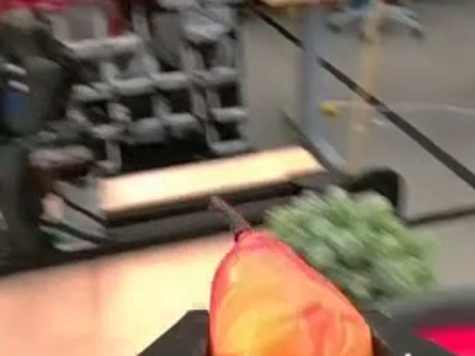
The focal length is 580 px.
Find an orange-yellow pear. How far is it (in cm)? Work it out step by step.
Position in the image: (289, 330)
Opposite edges: (211, 317), (366, 323)
Span in the image = √((366 - 211)² + (323 - 317)²) = 155 px
Actual span ≈ 2.5 cm
Distance = focal length × actual span / span in the image = 580 × 2.5 / 155 = 9.4 cm
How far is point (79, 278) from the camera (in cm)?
63.5
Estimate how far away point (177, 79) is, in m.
2.267
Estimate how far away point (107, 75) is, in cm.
218.1
